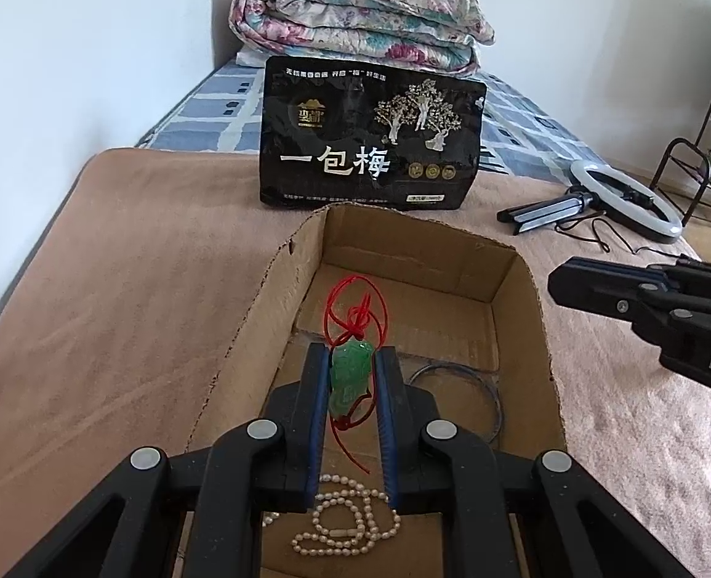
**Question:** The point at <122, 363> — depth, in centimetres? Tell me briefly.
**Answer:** Looks like 22.3 cm.

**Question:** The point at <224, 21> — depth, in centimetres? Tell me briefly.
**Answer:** Looks like 85.7 cm.

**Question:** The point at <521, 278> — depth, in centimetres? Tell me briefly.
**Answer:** Looks like 26.8 cm.

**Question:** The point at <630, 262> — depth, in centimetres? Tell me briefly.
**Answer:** Looks like 41.4 cm.

